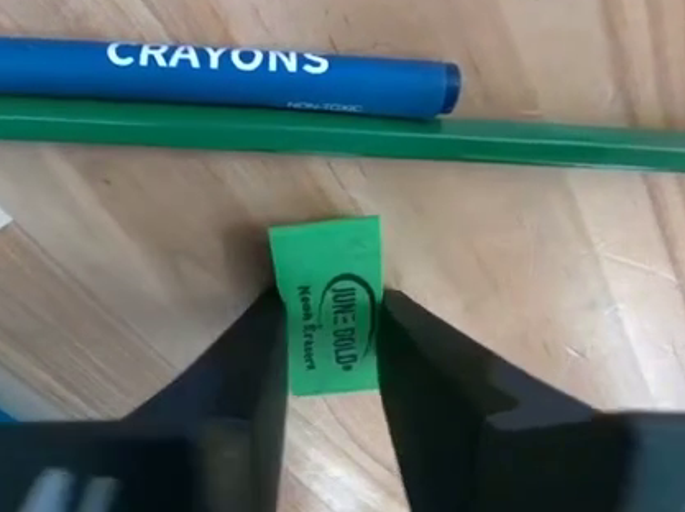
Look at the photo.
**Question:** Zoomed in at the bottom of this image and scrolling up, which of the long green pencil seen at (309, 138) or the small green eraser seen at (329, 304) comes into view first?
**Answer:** the small green eraser

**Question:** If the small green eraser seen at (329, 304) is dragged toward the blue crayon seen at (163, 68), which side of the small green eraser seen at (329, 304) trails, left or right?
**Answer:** right

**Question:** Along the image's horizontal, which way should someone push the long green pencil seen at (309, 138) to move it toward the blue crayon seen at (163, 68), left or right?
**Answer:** left

